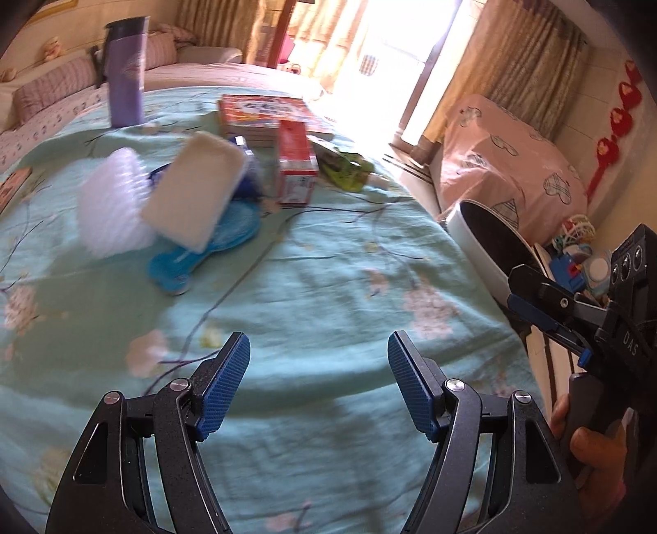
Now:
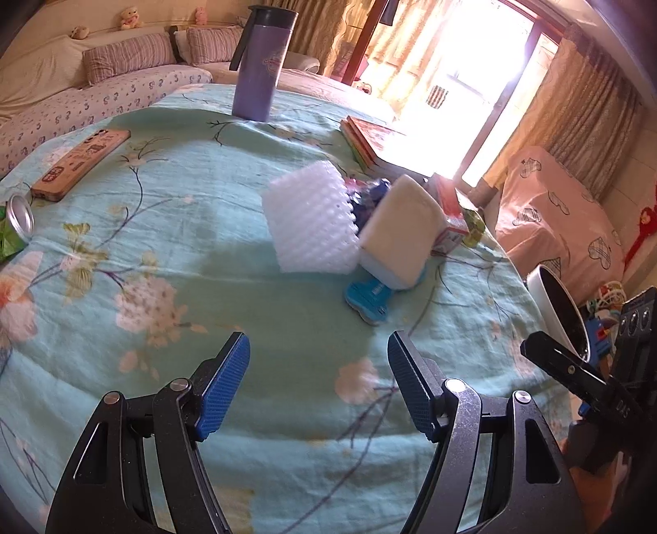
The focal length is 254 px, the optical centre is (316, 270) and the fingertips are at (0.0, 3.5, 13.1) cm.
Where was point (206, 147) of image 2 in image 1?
[81, 164]
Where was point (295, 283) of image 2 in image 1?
[111, 266]
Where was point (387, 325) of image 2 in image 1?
[192, 293]
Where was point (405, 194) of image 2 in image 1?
[192, 150]
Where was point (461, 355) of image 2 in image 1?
[304, 319]
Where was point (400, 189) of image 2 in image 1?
[188, 147]
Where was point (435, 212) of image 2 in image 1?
[233, 159]
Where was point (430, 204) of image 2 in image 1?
[226, 151]
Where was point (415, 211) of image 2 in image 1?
[203, 164]
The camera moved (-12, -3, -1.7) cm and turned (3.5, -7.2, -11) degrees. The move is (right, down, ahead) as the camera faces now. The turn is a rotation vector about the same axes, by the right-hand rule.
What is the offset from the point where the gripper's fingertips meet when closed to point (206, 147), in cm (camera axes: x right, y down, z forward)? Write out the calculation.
In image 1: (81, 164)
Lens distortion: too large to triangulate
Depth by eye ≈ 26.4 cm
Right of the camera ≈ -13.4 cm
Down from the camera ≈ -15.0 cm
From the fingertips = (right, down, depth) − fingertips = (-13.4, -15.0, 26.4) − (0.0, 3.5, 13.1) = (-13.4, -18.5, 13.3) cm
Would closing now pinch that exact spot? no
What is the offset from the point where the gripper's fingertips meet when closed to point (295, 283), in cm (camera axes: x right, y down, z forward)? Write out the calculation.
In image 1: (111, 266)
Lens distortion: too large to triangulate
Depth by eye ≈ 18.1 cm
Right of the camera = (x − centre x) × depth ÷ focal length = (295 − 316) × 18.1 ÷ 254 = -1.5 cm
Down from the camera = (y − centre y) × depth ÷ focal length = (283 − 270) × 18.1 ÷ 254 = 0.9 cm
From the fingertips = (right, down, depth) − fingertips = (-1.5, 0.9, 18.1) − (0.0, 3.5, 13.1) = (-1.5, -2.6, 5.0) cm
Would closing now pinch that exact spot? no
